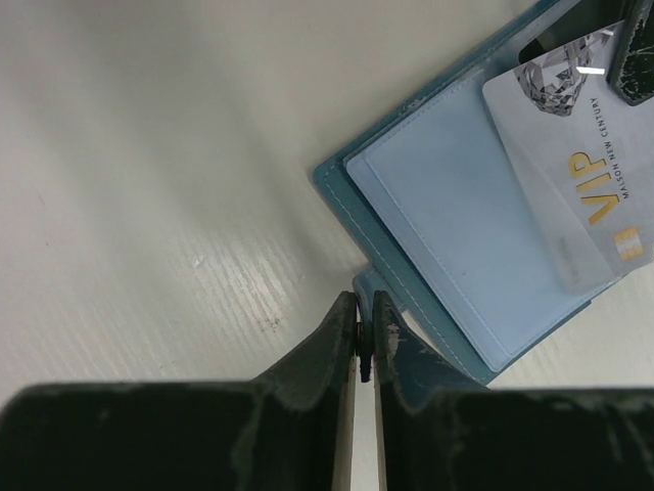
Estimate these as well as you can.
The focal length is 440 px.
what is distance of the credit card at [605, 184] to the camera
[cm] ~14.5 cm
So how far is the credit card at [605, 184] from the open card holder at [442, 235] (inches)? ~2.3 in
